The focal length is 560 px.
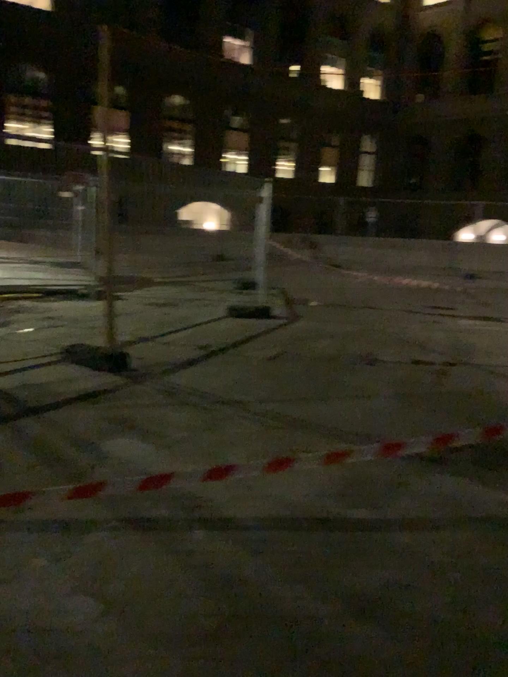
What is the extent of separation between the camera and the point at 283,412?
412cm

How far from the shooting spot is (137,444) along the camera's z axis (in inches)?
136

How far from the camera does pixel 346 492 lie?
3008mm

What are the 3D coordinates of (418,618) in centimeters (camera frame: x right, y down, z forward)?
(59, 104, 203)

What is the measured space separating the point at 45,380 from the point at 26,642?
2916mm

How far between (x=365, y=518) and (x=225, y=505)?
687mm

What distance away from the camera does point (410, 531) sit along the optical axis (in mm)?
2625

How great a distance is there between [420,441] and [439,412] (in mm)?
643

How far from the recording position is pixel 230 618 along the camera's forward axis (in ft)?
6.53

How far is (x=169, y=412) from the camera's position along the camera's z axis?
4012 millimetres

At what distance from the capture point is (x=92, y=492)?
9.41 ft

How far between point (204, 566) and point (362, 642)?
0.69 metres

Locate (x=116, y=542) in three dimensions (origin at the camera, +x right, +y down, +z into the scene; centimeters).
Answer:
(-59, 91, 243)

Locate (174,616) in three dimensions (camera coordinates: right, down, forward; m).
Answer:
(-0.28, 1.01, 1.99)

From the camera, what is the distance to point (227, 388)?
4594 millimetres

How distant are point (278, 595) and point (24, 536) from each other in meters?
1.15

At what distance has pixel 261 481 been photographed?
3.10 m

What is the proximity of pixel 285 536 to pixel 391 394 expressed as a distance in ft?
7.62
